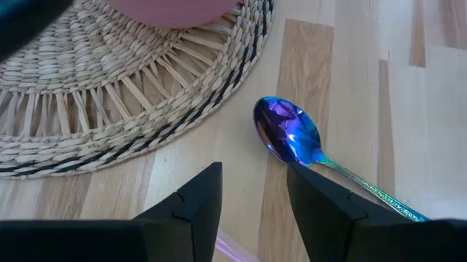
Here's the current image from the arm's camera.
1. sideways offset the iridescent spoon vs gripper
26 mm right
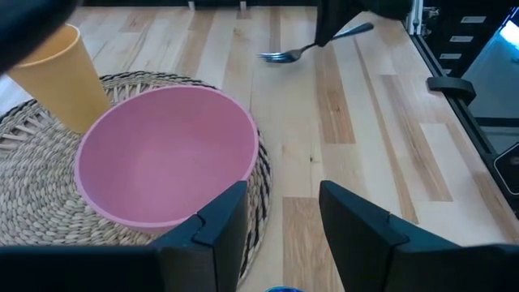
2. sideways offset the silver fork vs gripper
30 mm right
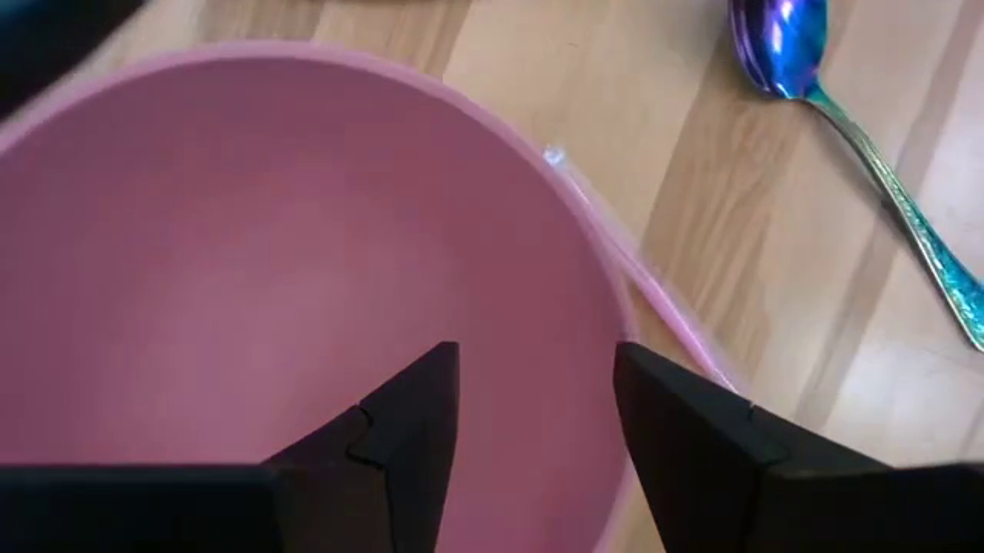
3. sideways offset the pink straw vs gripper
60 mm right
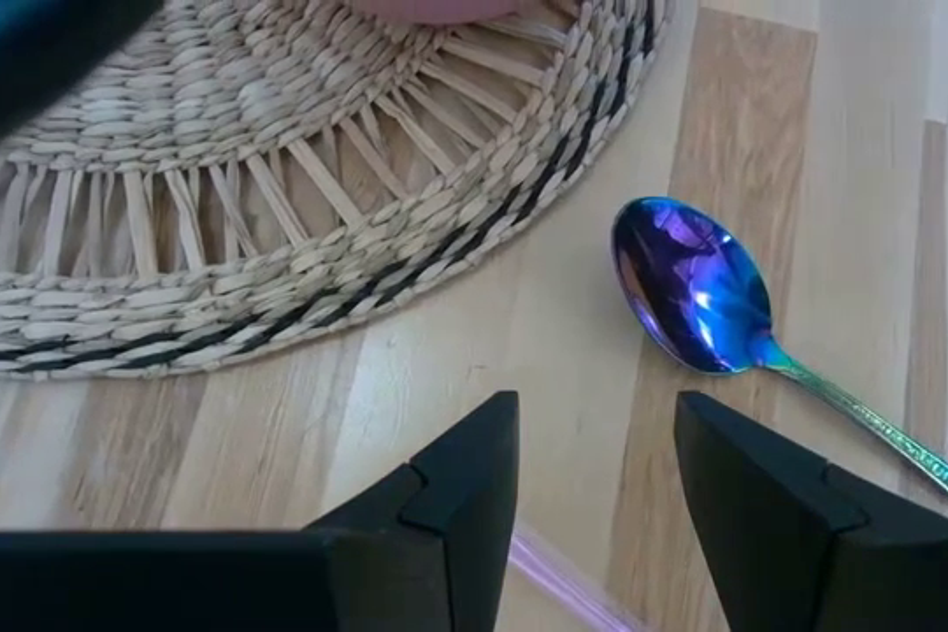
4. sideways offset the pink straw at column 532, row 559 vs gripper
15 mm left
